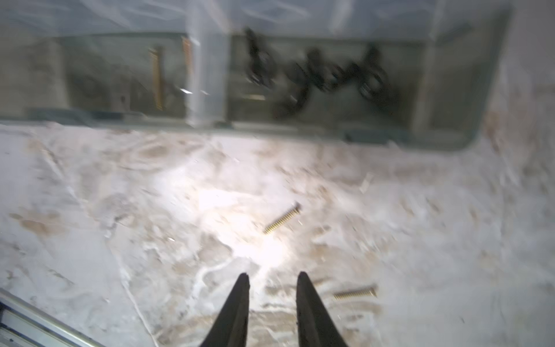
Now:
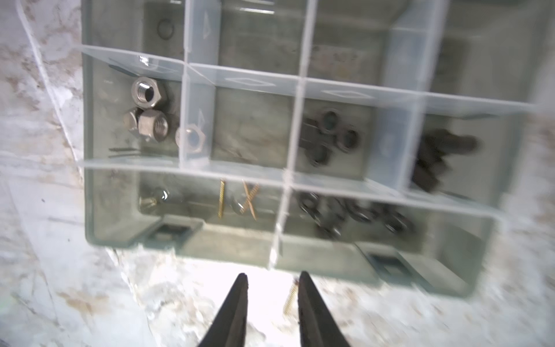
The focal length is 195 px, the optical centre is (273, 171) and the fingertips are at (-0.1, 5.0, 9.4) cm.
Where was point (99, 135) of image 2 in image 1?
out of view
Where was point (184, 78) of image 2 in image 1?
out of view
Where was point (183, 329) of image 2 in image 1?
[142, 247]
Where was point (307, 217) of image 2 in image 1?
[263, 95]
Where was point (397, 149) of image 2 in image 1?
out of view
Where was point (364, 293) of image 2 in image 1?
[341, 191]
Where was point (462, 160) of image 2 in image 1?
out of view
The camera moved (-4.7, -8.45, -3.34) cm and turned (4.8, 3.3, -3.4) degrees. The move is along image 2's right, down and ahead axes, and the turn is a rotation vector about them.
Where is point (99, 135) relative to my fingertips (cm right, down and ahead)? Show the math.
Match in image 1: out of view, so can't triangulate
Depth ~ 14.7 cm
Right of the camera ~ -13.1 cm
Down from the camera ~ -2.5 cm
From the fingertips = (right, down, depth) - fingertips = (-13.1, -2.5, 14.7) - (-0.1, 5.0, 9.4) = (-13.0, -7.5, 5.3) cm
Between the fingers? no
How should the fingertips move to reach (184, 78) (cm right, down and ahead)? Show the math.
Match in image 1: out of view, so can't triangulate
Depth ~ 12.2 cm
Right of the camera ~ -5.6 cm
Down from the camera ~ -5.4 cm
From the fingertips = (right, down, depth) - fingertips = (-5.6, -5.4, 12.2) - (-0.1, 5.0, 9.4) = (-5.5, -10.4, 2.8) cm
Between the fingers? no
